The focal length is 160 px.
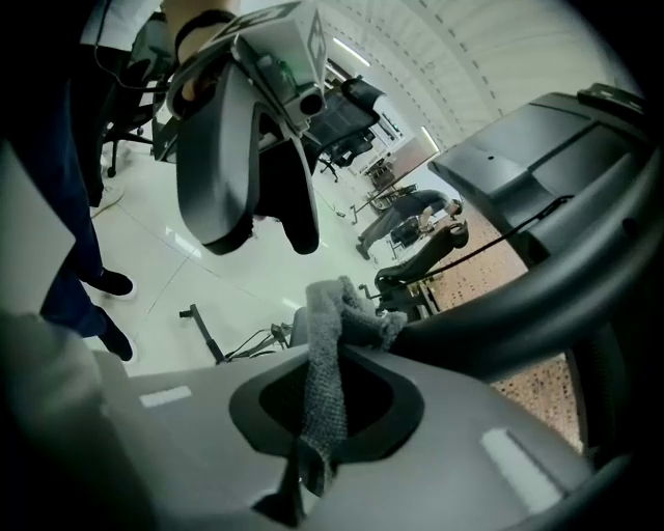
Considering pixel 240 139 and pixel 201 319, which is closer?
pixel 240 139

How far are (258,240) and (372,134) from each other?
8.620 ft

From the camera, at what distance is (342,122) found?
30.00 inches

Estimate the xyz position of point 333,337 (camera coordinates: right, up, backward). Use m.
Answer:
(0.000, -0.047, -0.097)

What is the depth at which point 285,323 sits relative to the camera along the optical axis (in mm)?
910

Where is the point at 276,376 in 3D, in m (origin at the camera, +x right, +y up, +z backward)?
(-0.027, -0.054, -0.064)

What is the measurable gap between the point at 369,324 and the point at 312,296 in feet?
0.155

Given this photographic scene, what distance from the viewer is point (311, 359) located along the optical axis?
3.30 inches

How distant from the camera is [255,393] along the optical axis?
0.159ft

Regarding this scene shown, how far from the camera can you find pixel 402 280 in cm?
122.0

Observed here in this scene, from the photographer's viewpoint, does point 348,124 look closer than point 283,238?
Yes

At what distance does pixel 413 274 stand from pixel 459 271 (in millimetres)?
2188

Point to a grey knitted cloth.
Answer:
(330, 341)

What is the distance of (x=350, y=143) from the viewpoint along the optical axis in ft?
7.529

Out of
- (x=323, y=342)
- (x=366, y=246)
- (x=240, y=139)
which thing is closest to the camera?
(x=240, y=139)

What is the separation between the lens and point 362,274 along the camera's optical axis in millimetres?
1939

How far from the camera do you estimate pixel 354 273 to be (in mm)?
1812
